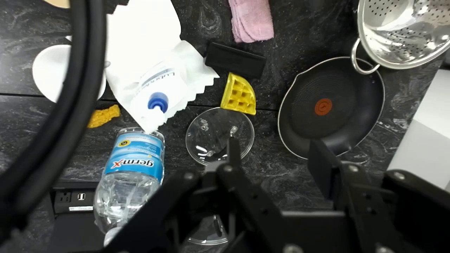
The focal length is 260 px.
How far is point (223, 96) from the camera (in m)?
0.57
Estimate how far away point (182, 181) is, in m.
0.11
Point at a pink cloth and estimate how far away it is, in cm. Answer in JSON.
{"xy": [251, 19], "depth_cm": 50.0}
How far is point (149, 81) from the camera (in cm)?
45.7
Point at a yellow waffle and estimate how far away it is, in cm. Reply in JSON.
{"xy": [239, 94], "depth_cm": 56.1}
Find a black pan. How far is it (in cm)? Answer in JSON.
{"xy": [316, 91], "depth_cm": 62.4}
